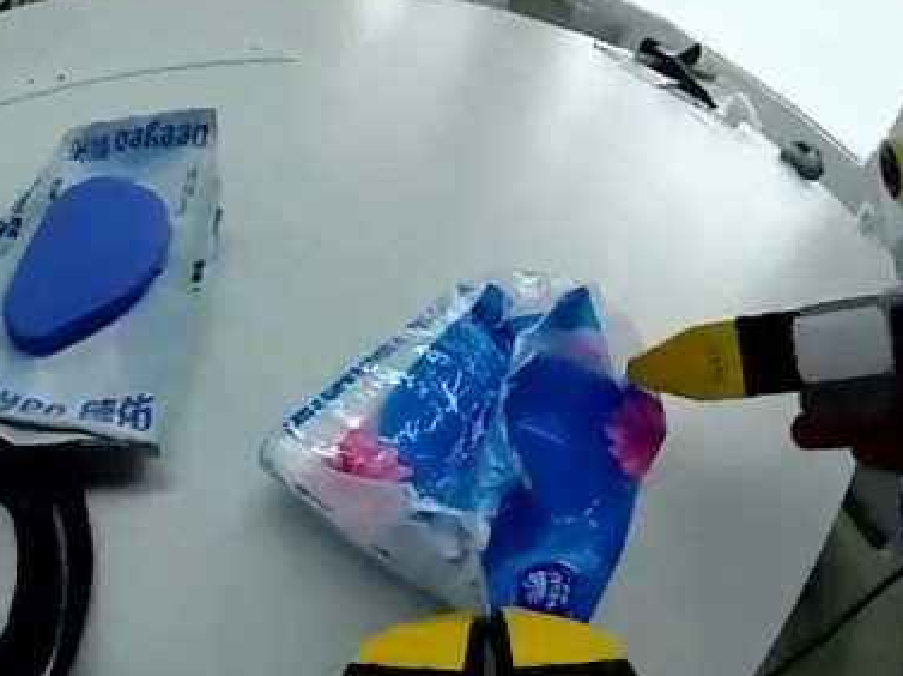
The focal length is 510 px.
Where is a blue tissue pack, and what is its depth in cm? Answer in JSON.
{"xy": [482, 451], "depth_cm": 13.9}
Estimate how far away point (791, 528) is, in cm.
22.3
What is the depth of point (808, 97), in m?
1.624
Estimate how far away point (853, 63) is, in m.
1.406
